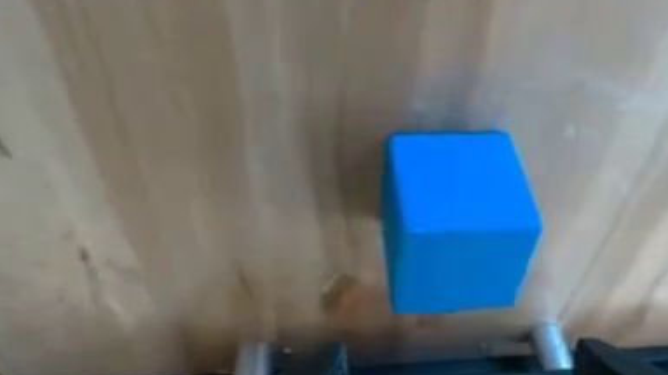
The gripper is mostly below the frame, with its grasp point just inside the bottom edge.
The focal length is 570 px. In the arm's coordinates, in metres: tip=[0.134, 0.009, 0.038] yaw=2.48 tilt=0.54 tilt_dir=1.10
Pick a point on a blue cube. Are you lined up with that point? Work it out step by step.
Blue cube: at (454, 218)
Going straight down, the gripper lands at: (452, 275)
Error right in the image: about 0.000 m
Error up in the image: about 0.014 m
Image right, in the arm's axes = (cos(yaw), sin(yaw)) = (cos(2.48), sin(2.48)) = (-0.789, 0.614)
Image up, in the arm's axes = (-sin(yaw), cos(yaw)) = (-0.614, -0.789)
Move = error right * image right + error up * image up = 0.000 * (-0.789, 0.614) + 0.014 * (-0.614, -0.789) = (-0.009, -0.011) m
Target = tip + move = (0.134, 0.009) + (-0.009, -0.011) = (0.125, -0.002) m
Length of the move = sqrt((-0.009)^2 + (-0.011)^2) = 0.014 m
Lined up (within 0.02 m)? 0.014 < 0.02, so yes
